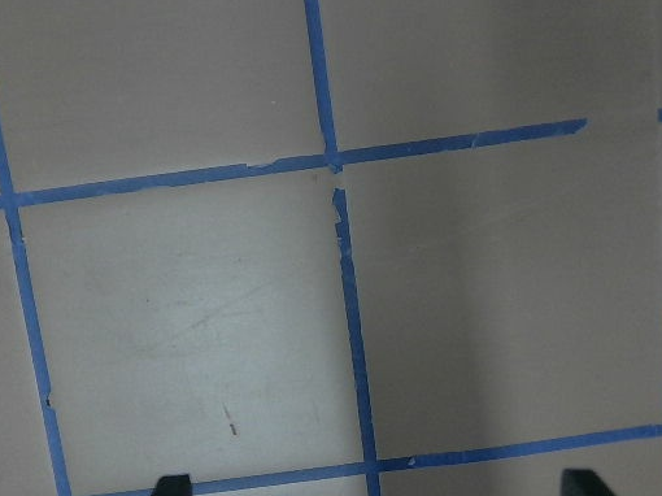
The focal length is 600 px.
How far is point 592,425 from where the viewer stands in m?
0.465

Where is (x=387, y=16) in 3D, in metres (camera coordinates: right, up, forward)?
(0.040, 0.164, 0.431)

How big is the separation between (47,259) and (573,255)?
0.393 m

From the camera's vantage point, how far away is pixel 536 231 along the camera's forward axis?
448 millimetres

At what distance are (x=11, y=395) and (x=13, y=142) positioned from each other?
0.631ft

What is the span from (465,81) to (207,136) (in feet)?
0.627

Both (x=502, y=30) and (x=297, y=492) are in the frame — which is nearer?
(x=502, y=30)

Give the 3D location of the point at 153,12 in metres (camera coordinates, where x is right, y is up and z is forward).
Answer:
(-0.125, 0.167, 0.430)

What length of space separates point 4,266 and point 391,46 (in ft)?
1.077

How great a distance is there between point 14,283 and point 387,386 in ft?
0.959

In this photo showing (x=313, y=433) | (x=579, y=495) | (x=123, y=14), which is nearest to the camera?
(x=579, y=495)

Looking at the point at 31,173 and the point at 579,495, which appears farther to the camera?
the point at 31,173

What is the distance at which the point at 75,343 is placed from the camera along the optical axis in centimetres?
45.5

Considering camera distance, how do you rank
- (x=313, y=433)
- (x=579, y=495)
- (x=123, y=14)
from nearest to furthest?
(x=579, y=495)
(x=123, y=14)
(x=313, y=433)

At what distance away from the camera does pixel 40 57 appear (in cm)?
43.2

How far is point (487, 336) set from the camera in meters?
0.457

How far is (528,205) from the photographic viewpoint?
44.6cm

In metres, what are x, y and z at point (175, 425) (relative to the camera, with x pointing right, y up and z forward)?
(-0.120, -0.138, 0.462)

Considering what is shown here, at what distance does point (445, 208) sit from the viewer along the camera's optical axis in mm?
446

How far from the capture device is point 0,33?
16.94 inches

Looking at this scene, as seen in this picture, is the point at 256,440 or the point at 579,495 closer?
the point at 579,495

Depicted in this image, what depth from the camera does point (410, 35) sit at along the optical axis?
0.433m

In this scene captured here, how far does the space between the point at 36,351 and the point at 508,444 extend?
37.1cm
